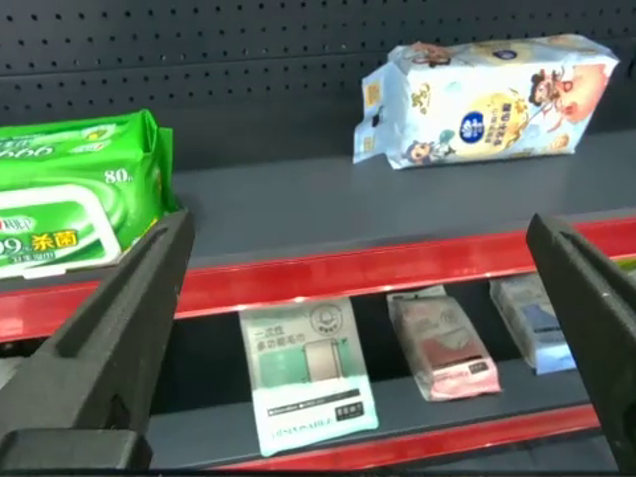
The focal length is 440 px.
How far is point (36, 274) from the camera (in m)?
0.344
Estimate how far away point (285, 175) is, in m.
0.450
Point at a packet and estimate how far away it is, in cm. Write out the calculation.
Location: (312, 392)
Endpoints: (252, 384), (363, 365)
Size in the image = √((363 − 252)² + (384 − 365)²) = 113 px
Real size ≈ 17.0 cm
Distance from the camera = focal length × real size ÷ size in the image = 440 × 17.0 ÷ 113 = 66.2 cm
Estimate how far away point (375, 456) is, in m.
0.681
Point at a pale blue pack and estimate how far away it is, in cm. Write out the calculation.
Location: (492, 100)
Endpoints: (364, 107), (601, 94)
Size in the image = √((601 − 364)² + (107 − 94)²) = 237 px
Real size ≈ 23.0 cm
Distance from the camera = focal length × real size ÷ size in the image = 440 × 23.0 ÷ 237 = 42.7 cm
